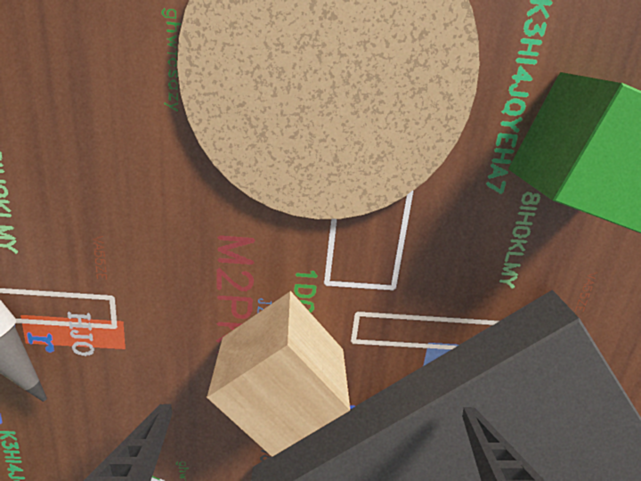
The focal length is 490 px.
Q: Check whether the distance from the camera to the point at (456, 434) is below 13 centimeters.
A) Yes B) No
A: B
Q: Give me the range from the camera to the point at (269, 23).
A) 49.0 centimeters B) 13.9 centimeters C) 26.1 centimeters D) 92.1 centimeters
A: B
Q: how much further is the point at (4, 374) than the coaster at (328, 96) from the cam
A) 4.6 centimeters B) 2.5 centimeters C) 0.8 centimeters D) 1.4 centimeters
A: B
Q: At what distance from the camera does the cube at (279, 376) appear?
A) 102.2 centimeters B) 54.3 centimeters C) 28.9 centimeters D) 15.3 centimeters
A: D
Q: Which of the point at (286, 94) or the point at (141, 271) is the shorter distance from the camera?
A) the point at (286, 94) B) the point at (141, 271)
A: A
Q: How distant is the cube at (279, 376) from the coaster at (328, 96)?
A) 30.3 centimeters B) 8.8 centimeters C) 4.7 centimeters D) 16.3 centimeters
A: B
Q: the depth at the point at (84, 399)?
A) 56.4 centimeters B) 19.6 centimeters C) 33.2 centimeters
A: B
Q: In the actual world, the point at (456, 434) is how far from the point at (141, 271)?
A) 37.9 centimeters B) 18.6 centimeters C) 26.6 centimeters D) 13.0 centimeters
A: D
